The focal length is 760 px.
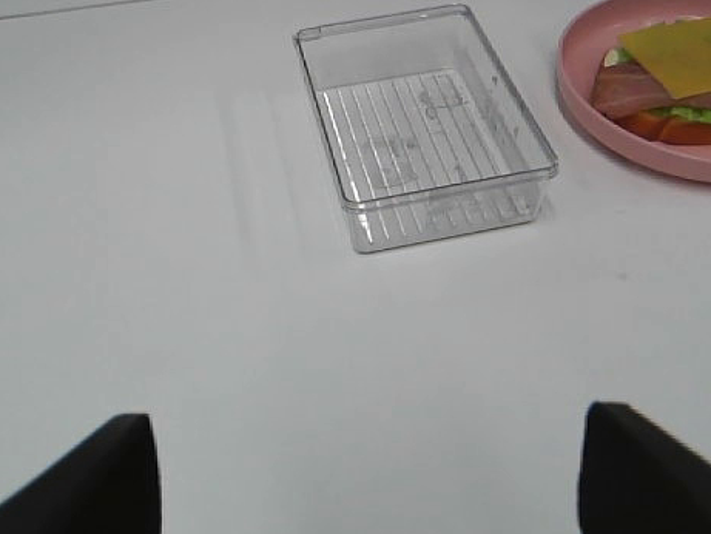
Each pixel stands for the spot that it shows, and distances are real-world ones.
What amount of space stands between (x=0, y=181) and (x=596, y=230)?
0.404 metres

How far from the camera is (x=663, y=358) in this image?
1.379 ft

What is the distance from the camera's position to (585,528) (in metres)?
0.119

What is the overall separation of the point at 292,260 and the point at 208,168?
0.107 m

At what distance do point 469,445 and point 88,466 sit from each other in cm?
31.4

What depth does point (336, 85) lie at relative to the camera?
59.2 cm

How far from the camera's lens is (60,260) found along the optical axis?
0.484 m

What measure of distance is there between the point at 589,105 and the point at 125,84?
35.6cm

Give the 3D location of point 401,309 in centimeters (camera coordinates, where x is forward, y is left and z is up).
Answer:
(44.9, -2.7, -2.5)

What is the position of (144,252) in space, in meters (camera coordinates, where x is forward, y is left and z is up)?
(0.485, 0.134, 0.009)

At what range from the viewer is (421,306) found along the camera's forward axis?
0.451 meters

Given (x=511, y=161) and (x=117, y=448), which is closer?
(x=117, y=448)

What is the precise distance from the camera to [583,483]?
119mm

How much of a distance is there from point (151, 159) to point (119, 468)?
1.530 feet

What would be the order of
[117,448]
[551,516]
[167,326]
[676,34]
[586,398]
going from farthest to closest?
[676,34] > [167,326] > [586,398] > [551,516] > [117,448]

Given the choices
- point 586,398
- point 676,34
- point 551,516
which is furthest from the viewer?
point 676,34

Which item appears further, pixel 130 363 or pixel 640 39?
pixel 640 39

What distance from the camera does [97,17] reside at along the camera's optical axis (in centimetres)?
66.5

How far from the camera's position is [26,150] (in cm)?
55.3

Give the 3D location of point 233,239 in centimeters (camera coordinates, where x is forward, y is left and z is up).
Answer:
(49.0, 7.8, 1.7)

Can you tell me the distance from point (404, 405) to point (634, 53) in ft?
1.045

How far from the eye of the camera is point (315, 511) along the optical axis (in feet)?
1.217
